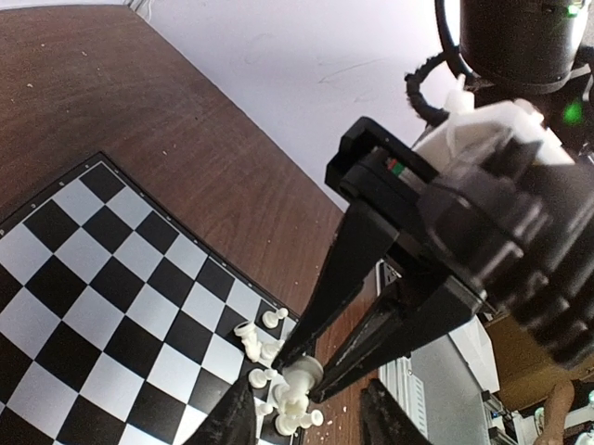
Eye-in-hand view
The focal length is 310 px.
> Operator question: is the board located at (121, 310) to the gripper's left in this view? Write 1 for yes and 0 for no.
1
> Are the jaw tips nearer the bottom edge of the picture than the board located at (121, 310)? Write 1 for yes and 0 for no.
1
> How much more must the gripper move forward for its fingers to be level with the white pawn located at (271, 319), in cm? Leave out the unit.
15.6
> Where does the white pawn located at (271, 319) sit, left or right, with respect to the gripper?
left
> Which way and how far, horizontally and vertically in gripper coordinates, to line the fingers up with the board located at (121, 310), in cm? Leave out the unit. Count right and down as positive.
(-12.4, 3.4)
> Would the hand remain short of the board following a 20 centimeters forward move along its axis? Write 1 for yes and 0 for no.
0
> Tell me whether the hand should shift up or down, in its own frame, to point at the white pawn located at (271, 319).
down
